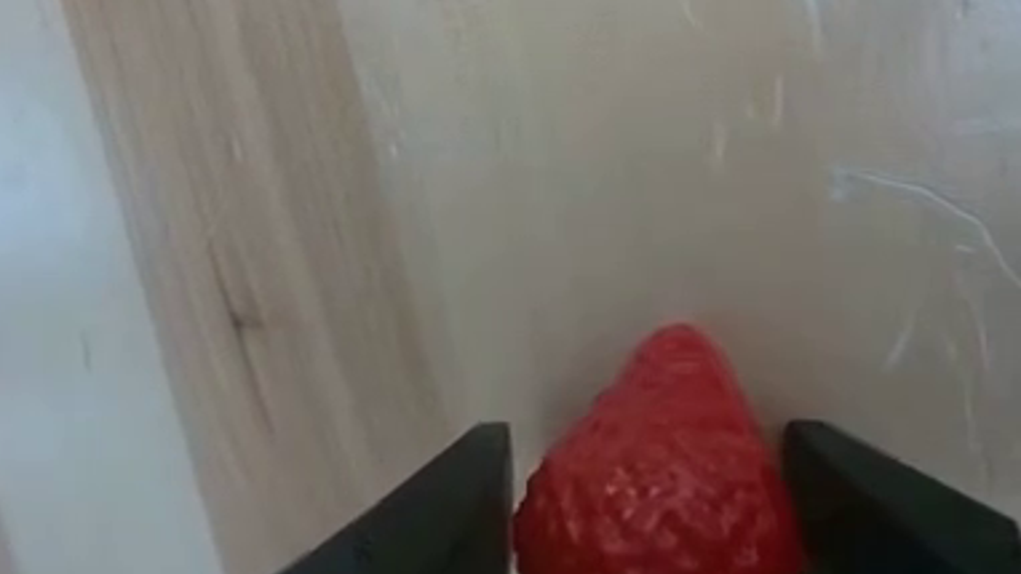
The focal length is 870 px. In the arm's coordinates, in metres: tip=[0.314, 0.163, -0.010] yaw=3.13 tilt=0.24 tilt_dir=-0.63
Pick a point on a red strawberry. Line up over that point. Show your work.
Red strawberry: at (653, 521)
Going straight down, the gripper lands at: (652, 451)
Offset right in the image ~ 0.002 m
Offset up in the image ~ 0.002 m
Image right, in the arm's axes = (cos(yaw), sin(yaw)) = (cos(3.13), sin(3.13)) = (-1.000, 0.012)
Image up, in the arm's axes = (-sin(yaw), cos(yaw)) = (-0.012, -1.000)
Move = offset right * image right + offset up * image up = 0.002 * (-1.000, 0.012) + 0.002 * (-0.012, -1.000) = (-0.002, -0.002) m
Goal = tip + move = (0.314, 0.163) + (-0.002, -0.002) = (0.312, 0.161) m
Distance to move = sqrt((-0.002)**2 + (-0.002)**2) = 0.003 m
Lined up before the move (within 0.02 m)? 0.003 < 0.02, so yes
